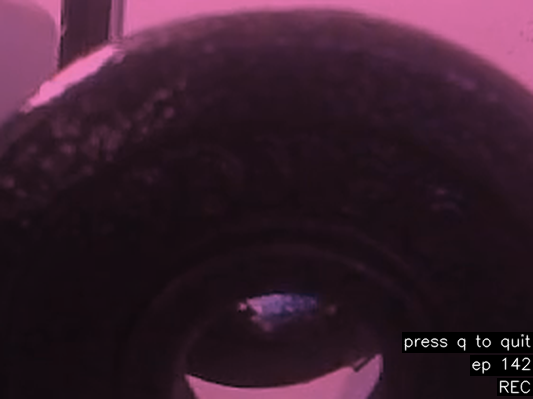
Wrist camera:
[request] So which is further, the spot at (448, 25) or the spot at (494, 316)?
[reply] The spot at (448, 25).
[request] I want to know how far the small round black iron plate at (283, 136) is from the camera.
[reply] 3.6 inches.
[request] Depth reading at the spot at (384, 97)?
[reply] 3.6 inches.
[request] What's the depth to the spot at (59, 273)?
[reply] 3.7 inches.
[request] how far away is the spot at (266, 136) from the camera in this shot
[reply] 3.6 inches.
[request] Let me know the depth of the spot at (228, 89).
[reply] 3.6 inches.
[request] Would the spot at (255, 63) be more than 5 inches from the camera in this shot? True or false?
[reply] False.
